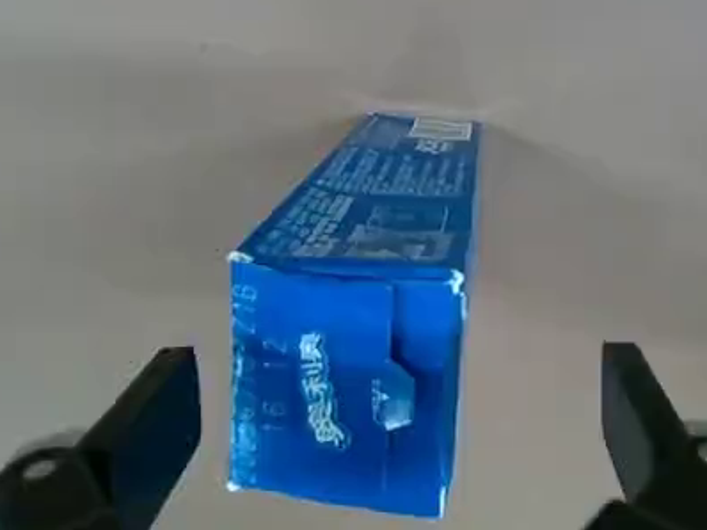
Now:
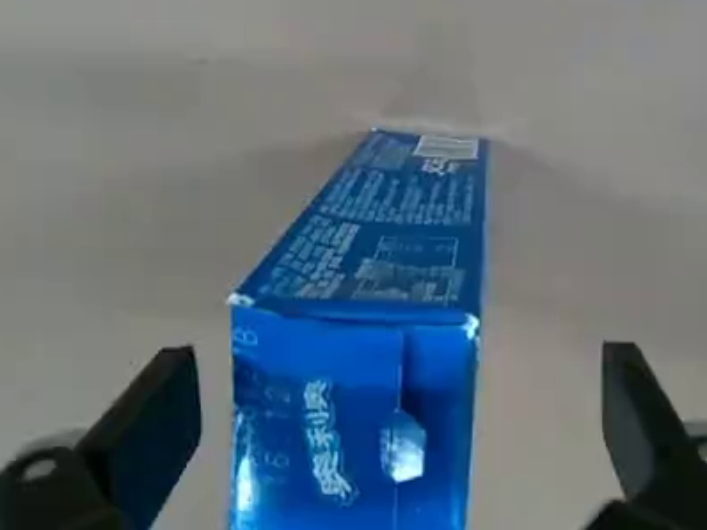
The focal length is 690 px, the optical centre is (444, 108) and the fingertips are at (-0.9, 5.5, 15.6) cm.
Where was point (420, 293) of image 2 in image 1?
[409, 253]
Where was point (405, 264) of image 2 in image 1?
[397, 229]
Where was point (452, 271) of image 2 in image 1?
[440, 235]
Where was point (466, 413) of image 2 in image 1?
[452, 366]
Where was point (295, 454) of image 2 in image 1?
[291, 403]
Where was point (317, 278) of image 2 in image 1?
[312, 241]
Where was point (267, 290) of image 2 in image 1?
[265, 250]
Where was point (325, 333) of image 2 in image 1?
[320, 287]
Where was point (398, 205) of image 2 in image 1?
[392, 179]
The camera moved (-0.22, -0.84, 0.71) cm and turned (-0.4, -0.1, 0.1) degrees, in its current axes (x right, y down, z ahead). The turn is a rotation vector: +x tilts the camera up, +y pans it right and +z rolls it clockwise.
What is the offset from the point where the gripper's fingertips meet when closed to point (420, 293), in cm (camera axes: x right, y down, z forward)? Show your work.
Same point in image 1: (409, 253)
Lens distortion: small
Without the rotation = (409, 253) rotated by (0.4, 0.1, -0.1) degrees = (411, 248)
Disparity in y = 248 - 293 = -45 px
Pixels from centre = 248 - 108 = 140 px
Depth = (focal length × move down - pixels from centre × move ahead) / disparity = (690 × (-0.84) - 140 × 0.71) / (-45) = (-579.6 - 99.4) / (-45) = -679 / (-45) = 15.1 cm
Right of the camera = (x - centre x) × depth / focal length = (420 - 444) × 15.1 / 690 = -0.5 cm
Down from the camera = (y - centre y) × depth / focal length = (293 - 108) × 15.1 / 690 = 4.0 cm
From the fingertips = (right, down, depth) - fingertips = (-0.5, 4.0, 15.1) - (-0.9, 5.5, 15.6) = (0.4, -1.5, -0.5) cm
Would the fingertips close on that exact spot? maybe
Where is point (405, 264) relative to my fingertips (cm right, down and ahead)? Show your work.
Same point in image 1: (397, 229)
Lens distortion: small
Without the rotation = (397, 229) rotated by (0.4, 0.1, -0.1) degrees = (398, 224)
Disparity in y = 224 - 264 = -40 px
Pixels from centre = 224 - 108 = 116 px
Depth = (focal length × move down - pixels from centre × move ahead) / disparity = (690 × (-0.84) - 116 × 0.71) / (-40) = (-579.6 - 82.36) / (-40) = -661.96 / (-40) = 16.5 cm
Right of the camera = (x - centre x) × depth / focal length = (405 - 444) × 16.5 / 690 = -0.9 cm
Down from the camera = (y - centre y) × depth / focal length = (264 - 108) × 16.5 / 690 = 3.7 cm
From the fingertips = (right, down, depth) - fingertips = (-0.9, 3.7, 16.5) - (-0.9, 5.5, 15.6) = (0.0, -1.8, 0.9) cm
Would the fingertips close on that exact spot? maybe
